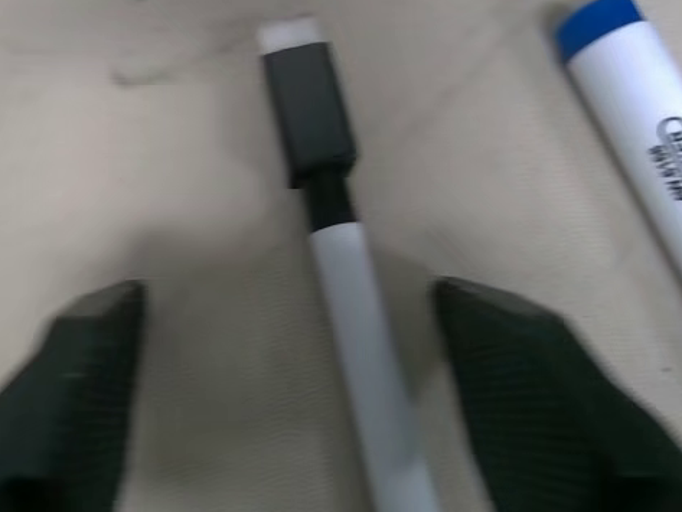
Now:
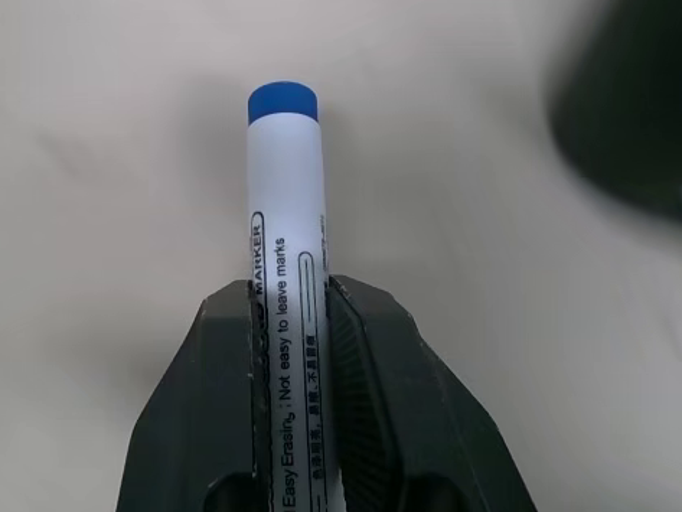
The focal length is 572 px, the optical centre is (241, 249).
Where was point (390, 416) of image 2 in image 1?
on the gripper
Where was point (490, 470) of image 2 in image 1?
on the gripper
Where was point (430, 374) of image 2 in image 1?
on the gripper
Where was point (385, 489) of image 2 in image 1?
on the gripper
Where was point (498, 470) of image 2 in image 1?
on the gripper
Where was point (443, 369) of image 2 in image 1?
on the gripper
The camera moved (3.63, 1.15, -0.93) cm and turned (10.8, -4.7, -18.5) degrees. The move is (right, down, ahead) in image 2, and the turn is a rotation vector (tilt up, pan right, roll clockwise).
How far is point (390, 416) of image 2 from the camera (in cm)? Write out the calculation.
Match in image 1: it moves with the camera, so can't triangulate
Depth ≈ 6.3 cm
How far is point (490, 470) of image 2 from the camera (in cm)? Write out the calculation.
Match in image 1: it moves with the camera, so can't triangulate
Depth ≈ 6.1 cm
